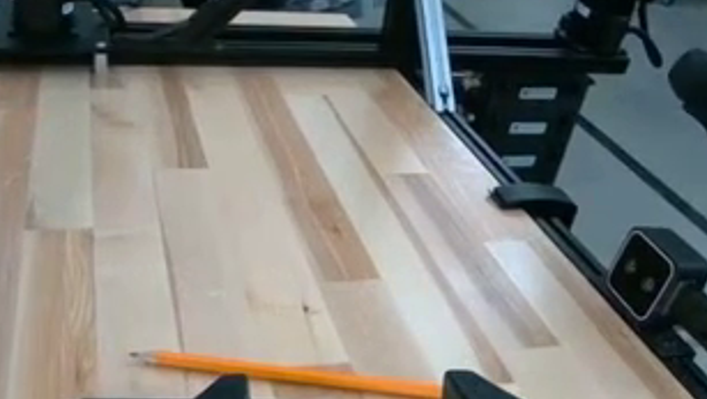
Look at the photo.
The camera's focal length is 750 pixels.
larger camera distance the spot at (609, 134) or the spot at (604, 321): the spot at (609, 134)
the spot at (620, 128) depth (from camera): 3001 mm
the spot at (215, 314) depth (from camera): 422 mm
